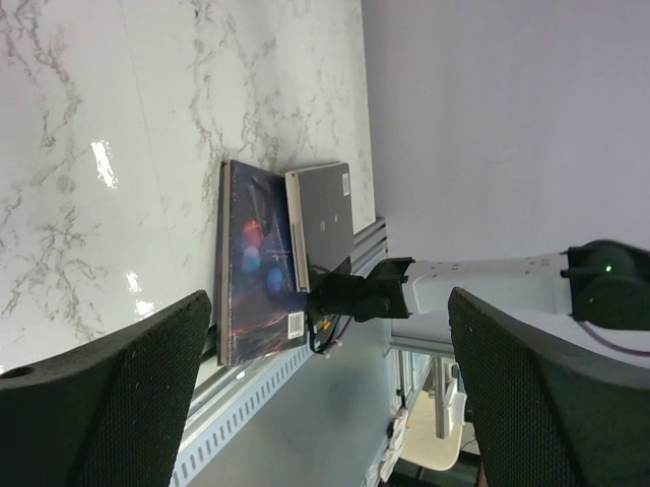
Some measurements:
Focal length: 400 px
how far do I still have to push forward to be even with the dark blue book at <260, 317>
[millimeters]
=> 144 millimeters
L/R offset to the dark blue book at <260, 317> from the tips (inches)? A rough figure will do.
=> Left 3 inches
